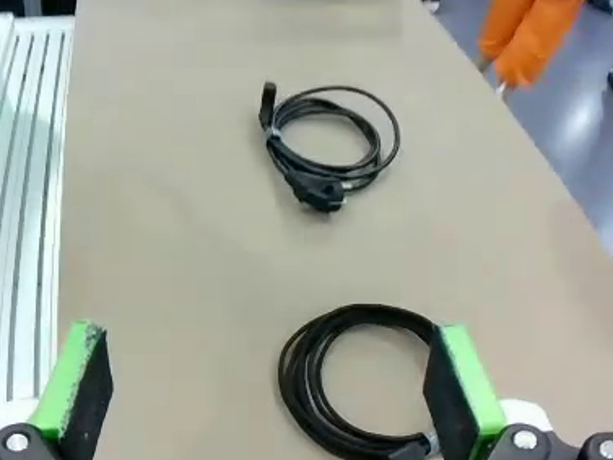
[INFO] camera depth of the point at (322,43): 82.9 centimeters
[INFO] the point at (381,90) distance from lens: 77.2 centimeters
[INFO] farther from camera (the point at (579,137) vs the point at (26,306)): The point at (579,137)
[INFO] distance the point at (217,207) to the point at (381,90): 31.5 centimeters
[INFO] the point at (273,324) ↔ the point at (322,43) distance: 48.2 centimeters
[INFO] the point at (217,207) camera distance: 58.3 centimeters
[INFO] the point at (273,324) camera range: 50.6 centimeters
